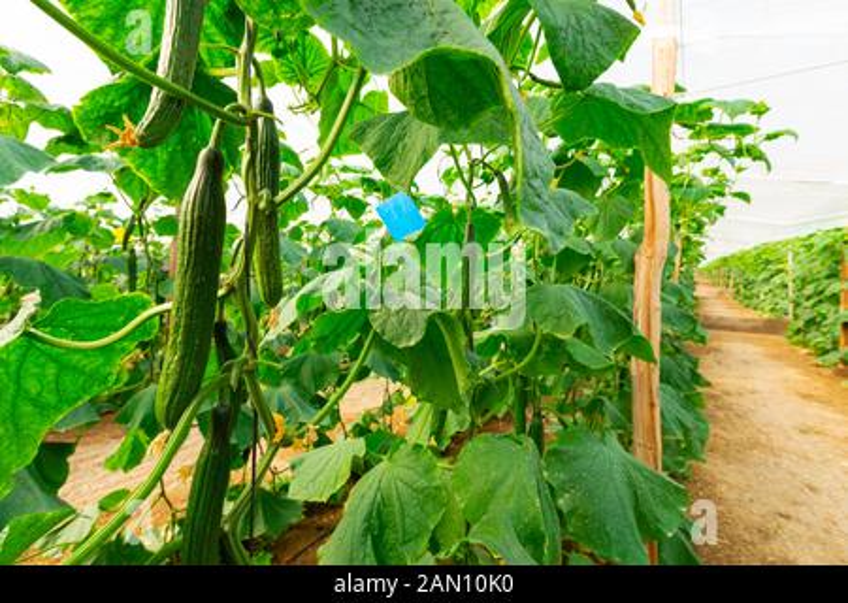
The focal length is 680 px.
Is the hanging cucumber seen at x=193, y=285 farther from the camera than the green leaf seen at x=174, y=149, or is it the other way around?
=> green leaf
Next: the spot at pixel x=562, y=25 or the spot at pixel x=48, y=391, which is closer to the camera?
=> spot at pixel x=562, y=25
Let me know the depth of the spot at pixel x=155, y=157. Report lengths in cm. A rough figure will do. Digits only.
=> 81
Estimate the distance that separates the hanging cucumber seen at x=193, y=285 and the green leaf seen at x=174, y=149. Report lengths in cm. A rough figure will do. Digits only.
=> 29
